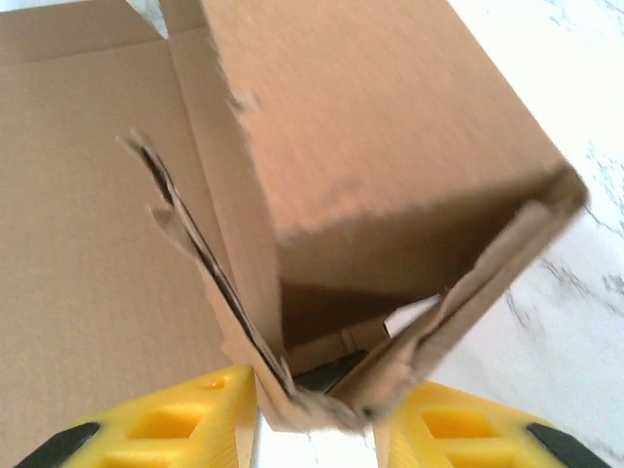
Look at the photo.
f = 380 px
- Pixel (x=530, y=71) — depth (millimetres)?
- 289 mm
- Estimate depth: pixel (x=30, y=37). (in millimetres)
- 296 mm
- Need to know the nearer one: pixel (x=19, y=312) or pixel (x=500, y=432).
- pixel (x=500, y=432)
